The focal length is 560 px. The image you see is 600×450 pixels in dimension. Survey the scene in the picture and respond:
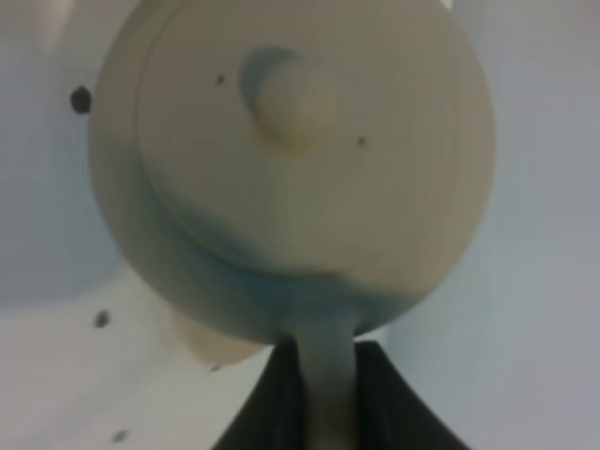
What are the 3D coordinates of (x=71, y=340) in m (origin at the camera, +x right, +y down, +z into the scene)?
(-0.079, 0.039, 0.198)

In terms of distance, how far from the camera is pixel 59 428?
205 millimetres

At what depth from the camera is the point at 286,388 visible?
96 millimetres

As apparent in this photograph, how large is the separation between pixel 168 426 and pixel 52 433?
0.195ft

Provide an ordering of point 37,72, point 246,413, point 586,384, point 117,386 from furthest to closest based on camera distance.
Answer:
point 586,384, point 117,386, point 37,72, point 246,413

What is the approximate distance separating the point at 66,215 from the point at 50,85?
0.132 feet

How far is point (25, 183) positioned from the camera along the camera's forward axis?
0.17 m

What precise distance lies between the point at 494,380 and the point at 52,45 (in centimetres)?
35.4

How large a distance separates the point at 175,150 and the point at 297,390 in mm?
77

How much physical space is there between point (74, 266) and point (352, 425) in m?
0.12

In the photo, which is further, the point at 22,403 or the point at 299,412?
the point at 22,403

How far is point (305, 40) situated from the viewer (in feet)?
0.49

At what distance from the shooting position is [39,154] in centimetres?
16.5

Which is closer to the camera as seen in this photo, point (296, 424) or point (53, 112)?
point (296, 424)

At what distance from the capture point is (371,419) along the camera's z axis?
0.09 m

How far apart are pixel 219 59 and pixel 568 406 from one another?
353mm

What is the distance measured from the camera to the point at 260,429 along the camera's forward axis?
85 millimetres

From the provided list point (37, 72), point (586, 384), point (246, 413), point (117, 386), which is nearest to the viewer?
point (246, 413)

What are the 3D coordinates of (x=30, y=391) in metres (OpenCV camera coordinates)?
(-0.090, 0.054, 0.191)

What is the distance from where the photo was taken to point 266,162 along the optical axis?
0.15 meters

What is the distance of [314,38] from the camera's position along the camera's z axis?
0.15 metres

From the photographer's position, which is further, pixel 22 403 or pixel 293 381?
pixel 22 403

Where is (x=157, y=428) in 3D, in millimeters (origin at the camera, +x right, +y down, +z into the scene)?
(-61, 87, 248)
